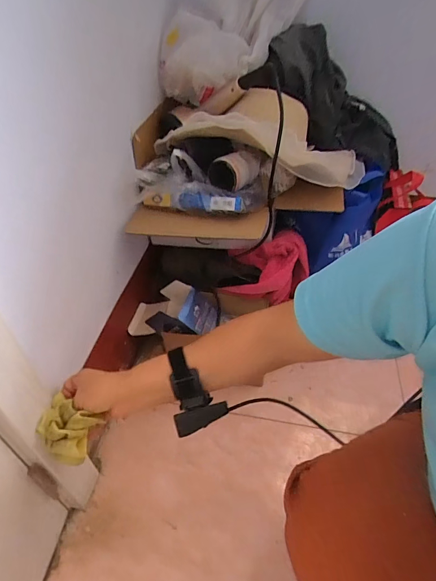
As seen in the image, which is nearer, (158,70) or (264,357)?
(264,357)

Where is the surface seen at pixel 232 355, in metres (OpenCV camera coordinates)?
(0.017, 0.078, 0.441)

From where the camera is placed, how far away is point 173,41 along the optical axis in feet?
2.316

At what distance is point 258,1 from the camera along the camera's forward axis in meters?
0.682

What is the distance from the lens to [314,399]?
785 millimetres

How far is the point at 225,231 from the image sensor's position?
2.055 feet

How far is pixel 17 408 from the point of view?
0.434 meters

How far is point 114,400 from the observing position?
1.470 feet

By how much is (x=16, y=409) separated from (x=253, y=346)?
11.40 inches

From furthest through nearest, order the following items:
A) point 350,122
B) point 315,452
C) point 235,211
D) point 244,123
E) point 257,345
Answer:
1. point 350,122
2. point 315,452
3. point 235,211
4. point 244,123
5. point 257,345

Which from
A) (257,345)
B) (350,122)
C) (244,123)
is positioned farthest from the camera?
(350,122)

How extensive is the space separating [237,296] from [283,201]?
0.217 meters

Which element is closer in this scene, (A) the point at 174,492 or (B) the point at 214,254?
(A) the point at 174,492

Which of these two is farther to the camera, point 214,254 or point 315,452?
point 214,254

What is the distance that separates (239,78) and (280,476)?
2.373 ft

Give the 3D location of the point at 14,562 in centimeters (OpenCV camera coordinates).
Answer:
(-28.9, 38.7, 52.1)

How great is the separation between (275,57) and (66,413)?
705 mm

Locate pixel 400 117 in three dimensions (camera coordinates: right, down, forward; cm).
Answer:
(40.9, -38.8, 82.1)

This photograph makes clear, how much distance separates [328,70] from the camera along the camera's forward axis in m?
0.707

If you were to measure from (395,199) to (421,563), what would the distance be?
684mm

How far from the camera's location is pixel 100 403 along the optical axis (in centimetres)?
45.2

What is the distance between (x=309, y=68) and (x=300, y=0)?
125mm

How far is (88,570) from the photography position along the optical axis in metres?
0.583
